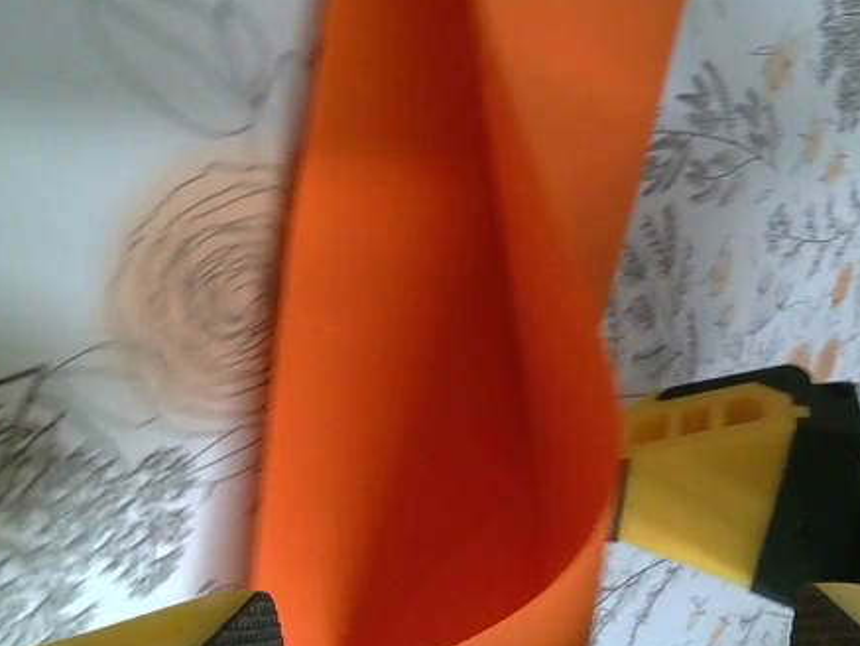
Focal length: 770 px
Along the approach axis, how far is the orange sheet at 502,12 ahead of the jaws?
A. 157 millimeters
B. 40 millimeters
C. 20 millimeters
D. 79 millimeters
D
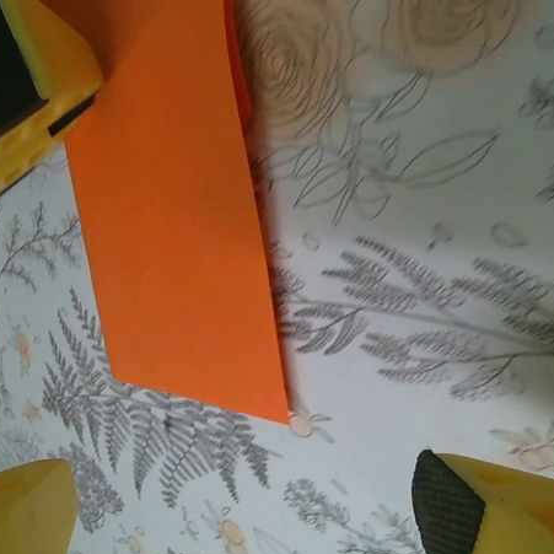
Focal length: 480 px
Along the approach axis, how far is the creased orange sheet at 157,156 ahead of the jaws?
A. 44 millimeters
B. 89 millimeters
B
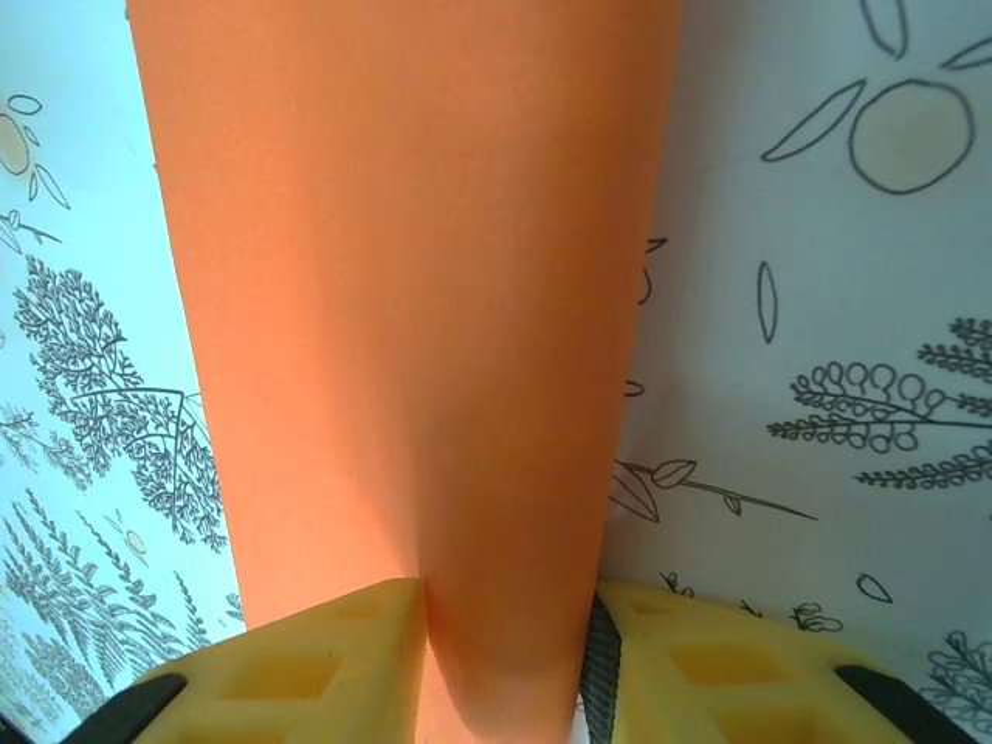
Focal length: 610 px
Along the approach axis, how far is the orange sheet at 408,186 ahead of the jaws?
6 millimeters
